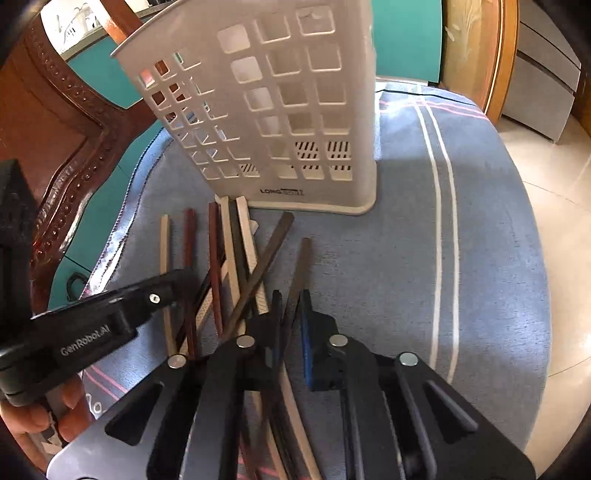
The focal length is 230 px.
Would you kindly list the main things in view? The view shows a pale perforated plastic container, several light and dark thin sticks, a blue striped tablecloth, part of a carved wooden chair, a black gripper and part of a hand.
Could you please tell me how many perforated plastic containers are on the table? There is one perforated plastic container on the table.
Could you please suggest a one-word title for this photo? Sticks
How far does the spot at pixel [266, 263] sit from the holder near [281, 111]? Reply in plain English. I'd say 3.6 inches.
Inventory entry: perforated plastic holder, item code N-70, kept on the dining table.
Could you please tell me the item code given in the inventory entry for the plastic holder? Item code N-70
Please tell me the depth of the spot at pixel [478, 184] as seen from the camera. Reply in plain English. 5.1 inches.
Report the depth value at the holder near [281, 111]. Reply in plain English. 3.9 inches from the camera.
